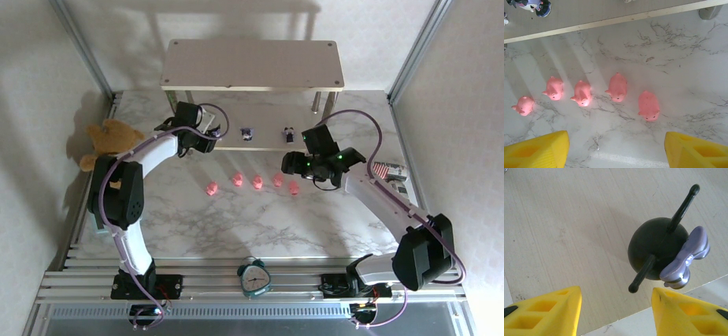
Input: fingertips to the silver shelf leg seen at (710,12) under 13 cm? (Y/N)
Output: N.
